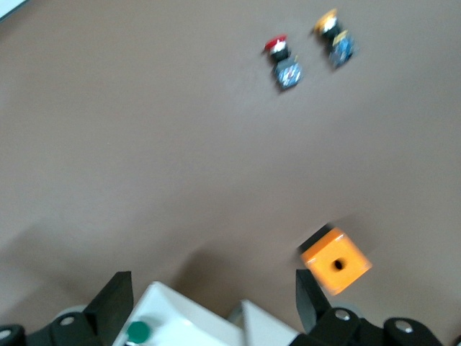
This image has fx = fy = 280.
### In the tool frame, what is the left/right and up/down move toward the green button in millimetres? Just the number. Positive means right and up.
[-128, -206]

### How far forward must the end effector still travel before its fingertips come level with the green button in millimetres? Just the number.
232

